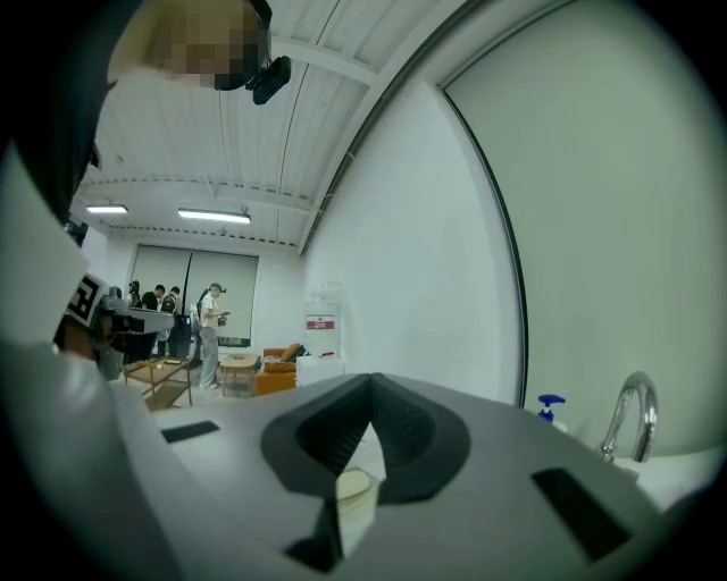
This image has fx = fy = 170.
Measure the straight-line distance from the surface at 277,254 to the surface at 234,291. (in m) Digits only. 1.39
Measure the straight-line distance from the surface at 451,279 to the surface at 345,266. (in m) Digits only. 0.97
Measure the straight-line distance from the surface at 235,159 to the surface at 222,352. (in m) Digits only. 4.07
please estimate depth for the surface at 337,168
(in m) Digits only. 1.77
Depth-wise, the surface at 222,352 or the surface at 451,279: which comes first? surface at 451,279
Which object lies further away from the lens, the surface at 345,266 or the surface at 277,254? surface at 277,254
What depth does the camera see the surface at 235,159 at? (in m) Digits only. 1.49
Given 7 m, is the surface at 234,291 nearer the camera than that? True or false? True.
